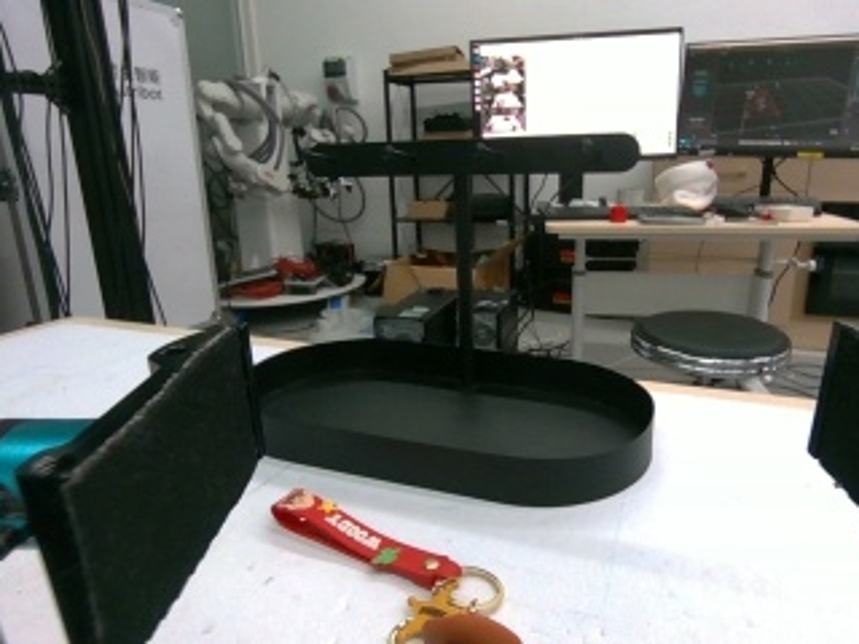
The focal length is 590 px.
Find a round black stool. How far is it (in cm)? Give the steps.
Pixel: (720, 344)
Edge pixels: (631, 337), (788, 356)
Size in the image = √((788 − 631)² + (356 − 337)²) = 158 px
True size ≈ 29.4 cm
Distance = focal length × true size ÷ size in the image = 590 × 29.4 ÷ 158 = 109.8 cm
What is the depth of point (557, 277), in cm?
296.6
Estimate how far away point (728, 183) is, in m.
2.205
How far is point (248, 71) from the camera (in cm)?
343.3
